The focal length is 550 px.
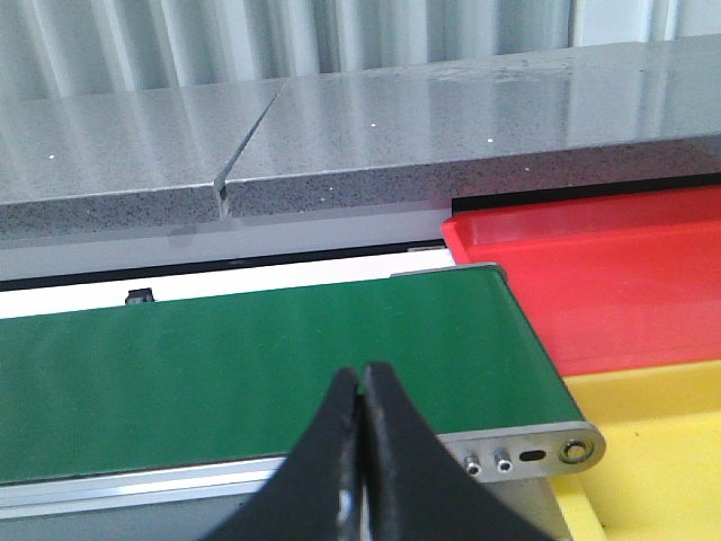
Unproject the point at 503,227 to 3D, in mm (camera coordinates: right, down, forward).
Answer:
(145, -30, 552)

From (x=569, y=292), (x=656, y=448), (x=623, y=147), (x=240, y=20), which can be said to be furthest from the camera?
(x=240, y=20)

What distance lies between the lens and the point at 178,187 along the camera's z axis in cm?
51.5

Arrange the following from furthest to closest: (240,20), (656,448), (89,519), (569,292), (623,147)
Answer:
1. (240,20)
2. (623,147)
3. (569,292)
4. (656,448)
5. (89,519)

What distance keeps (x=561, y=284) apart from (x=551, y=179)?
0.104 metres

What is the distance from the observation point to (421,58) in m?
1.065

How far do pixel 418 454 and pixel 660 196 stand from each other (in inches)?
21.70

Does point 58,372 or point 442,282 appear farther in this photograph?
point 442,282

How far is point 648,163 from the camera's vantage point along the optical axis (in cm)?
51.8

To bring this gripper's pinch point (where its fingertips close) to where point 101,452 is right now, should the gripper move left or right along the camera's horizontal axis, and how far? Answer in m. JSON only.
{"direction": "left", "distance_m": 0.123}

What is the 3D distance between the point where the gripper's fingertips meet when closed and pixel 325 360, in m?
0.196

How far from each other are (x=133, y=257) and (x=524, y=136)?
0.415 metres

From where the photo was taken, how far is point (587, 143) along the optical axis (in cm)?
51.8

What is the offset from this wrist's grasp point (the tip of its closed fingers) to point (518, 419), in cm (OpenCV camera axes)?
(7.1, 4.3, 13.9)

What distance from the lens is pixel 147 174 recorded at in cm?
56.2

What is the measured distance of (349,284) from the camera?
37.7 cm

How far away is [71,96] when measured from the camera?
108.5cm

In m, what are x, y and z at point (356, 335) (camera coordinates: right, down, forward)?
(0.000, 0.046, 0.327)

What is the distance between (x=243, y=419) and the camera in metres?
0.274

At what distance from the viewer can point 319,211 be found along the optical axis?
0.552 meters

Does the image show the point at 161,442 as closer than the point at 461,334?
Yes

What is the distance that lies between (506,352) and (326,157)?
0.321m

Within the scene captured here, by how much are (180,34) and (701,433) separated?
41.06 inches

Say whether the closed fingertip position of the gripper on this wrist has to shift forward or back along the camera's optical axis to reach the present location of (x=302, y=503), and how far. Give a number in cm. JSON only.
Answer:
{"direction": "back", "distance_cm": 4.9}

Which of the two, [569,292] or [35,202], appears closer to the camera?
[569,292]

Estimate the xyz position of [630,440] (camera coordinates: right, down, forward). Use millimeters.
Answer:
(159, 106, 325)

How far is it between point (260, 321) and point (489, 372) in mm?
144
